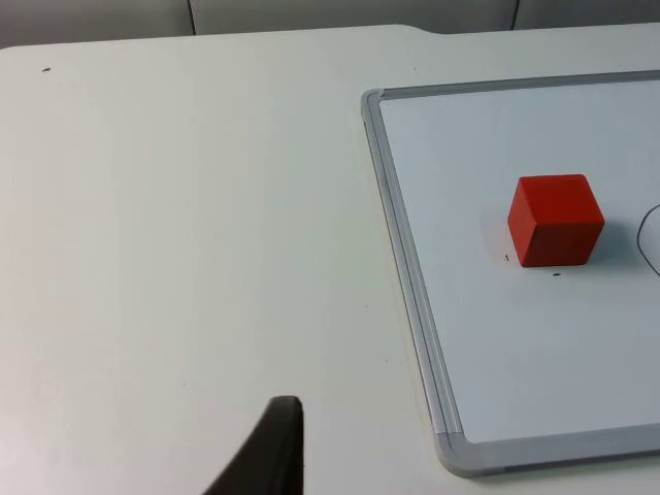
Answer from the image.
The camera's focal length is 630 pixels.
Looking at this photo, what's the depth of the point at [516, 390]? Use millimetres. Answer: 419
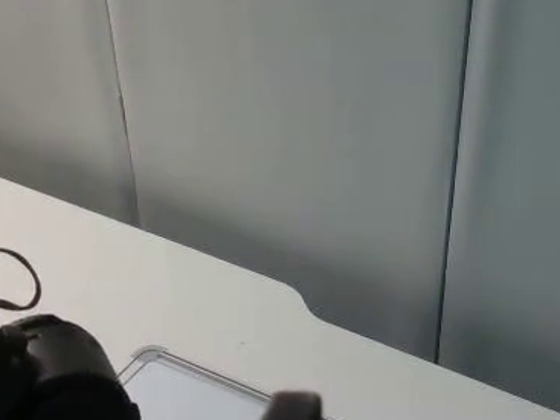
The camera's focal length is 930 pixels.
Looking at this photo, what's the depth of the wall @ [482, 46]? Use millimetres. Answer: 730
